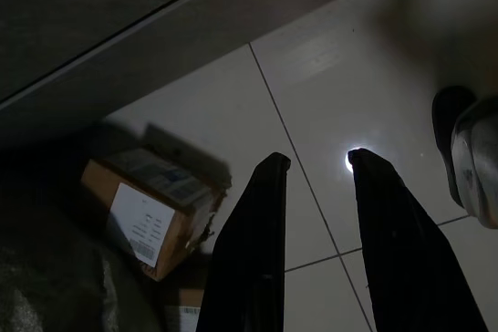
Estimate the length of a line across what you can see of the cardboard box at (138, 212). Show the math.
True size ~ 16.4 cm
Endpoints: (121, 247), (166, 160)
Size in pixels = sqrt((166 - 121)**2 + (247 - 160)**2) = 98 px
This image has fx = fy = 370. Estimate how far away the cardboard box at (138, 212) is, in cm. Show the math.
Depth = focal length * true size / size in pixels = 370 * 16.4 / 98 = 61.9 cm
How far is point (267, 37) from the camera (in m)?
0.685
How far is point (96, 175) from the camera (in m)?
0.591
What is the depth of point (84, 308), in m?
0.479
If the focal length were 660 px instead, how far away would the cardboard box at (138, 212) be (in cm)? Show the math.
Depth = focal length * true size / size in pixels = 660 * 16.4 / 98 = 110.4 cm
